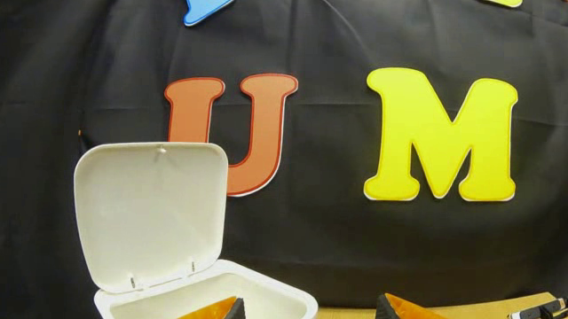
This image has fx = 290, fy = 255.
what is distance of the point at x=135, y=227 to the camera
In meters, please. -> 0.261 meters
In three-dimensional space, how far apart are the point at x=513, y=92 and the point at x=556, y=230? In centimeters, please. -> 38.9 centimeters
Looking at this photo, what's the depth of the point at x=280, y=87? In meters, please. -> 0.570 meters
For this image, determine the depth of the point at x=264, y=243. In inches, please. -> 22.0 inches
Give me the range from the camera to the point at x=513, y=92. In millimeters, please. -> 454 millimeters
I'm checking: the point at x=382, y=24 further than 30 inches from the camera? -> No
